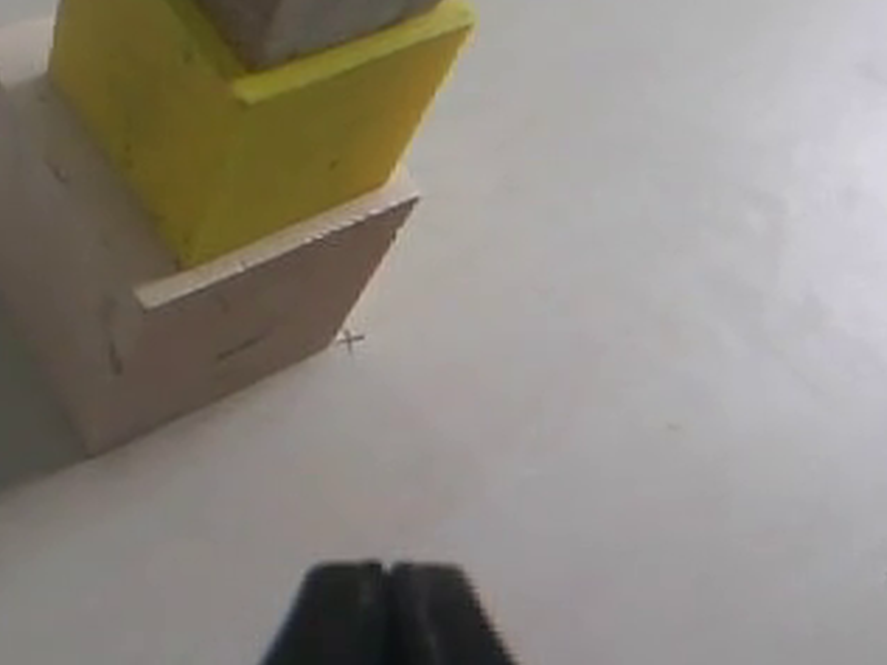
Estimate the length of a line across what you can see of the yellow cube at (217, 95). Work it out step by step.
Actual size: about 8.0 cm
Opposite edges: (54, 38), (398, 158)
Size in the image = sqrt((398 - 54)^2 + (158 - 38)^2) = 364 px
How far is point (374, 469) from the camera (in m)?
0.39
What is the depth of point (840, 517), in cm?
42.6
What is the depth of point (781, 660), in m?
0.39
